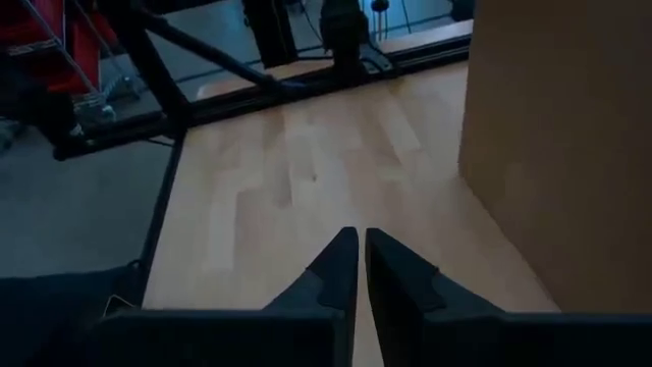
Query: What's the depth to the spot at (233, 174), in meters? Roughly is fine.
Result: 0.57
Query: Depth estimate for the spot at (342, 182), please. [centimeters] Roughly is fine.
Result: 51
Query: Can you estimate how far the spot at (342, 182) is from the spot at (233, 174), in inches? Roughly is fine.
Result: 8
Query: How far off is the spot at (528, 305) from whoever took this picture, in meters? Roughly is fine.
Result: 0.34
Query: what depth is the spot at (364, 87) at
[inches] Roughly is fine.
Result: 28
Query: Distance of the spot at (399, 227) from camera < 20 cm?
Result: No.
